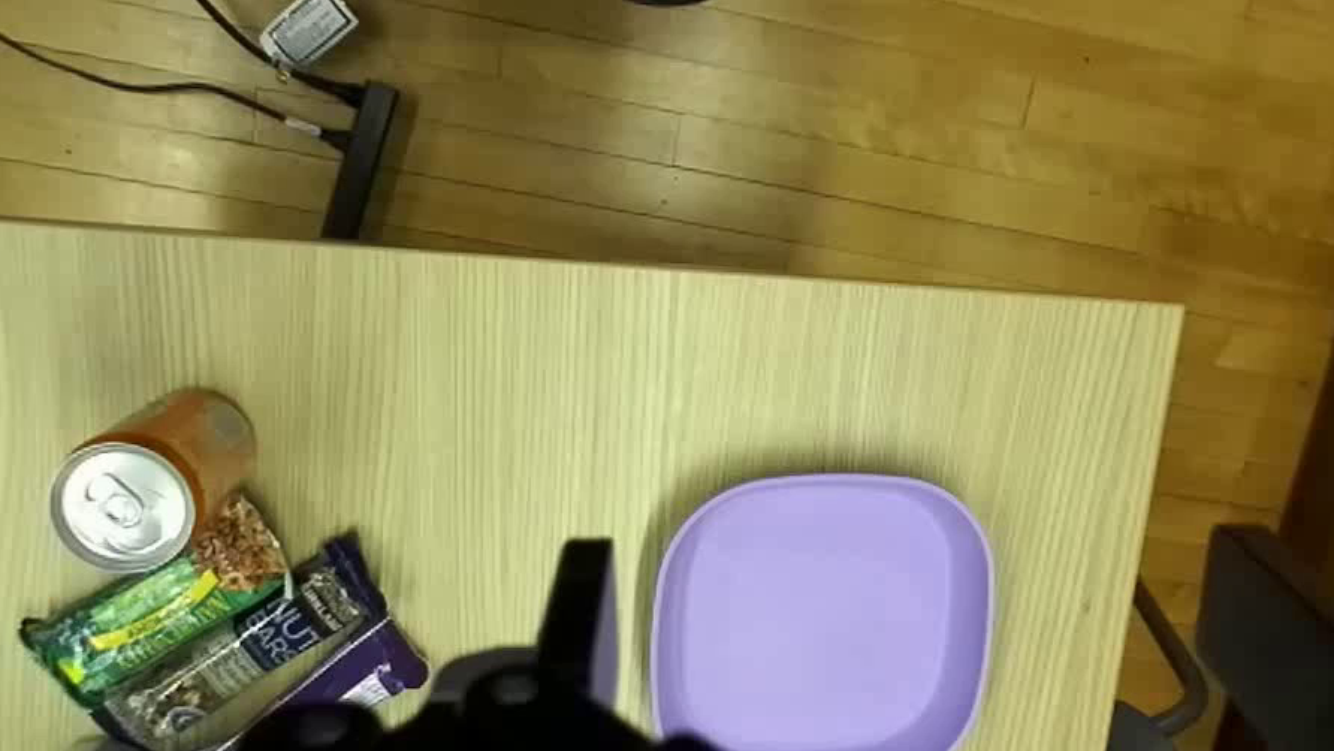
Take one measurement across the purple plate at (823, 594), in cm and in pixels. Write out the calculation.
Real size ~ 18.6 cm
Opposite edges: (654, 623), (987, 646)
Size in pixels = sqrt((987 - 654)**2 + (646 - 623)**2) = 334 px
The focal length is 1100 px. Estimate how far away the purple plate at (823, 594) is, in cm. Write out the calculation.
Distance = focal length * real size / size in pixels = 1100 * 18.6 / 334 = 61.3 cm
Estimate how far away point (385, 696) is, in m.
0.561
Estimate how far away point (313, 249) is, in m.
0.514
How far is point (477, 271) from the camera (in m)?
0.528
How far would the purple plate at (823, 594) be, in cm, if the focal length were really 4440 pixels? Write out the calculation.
Distance = focal length * real size / size in pixels = 4440 * 18.6 / 334 = 247.3 cm
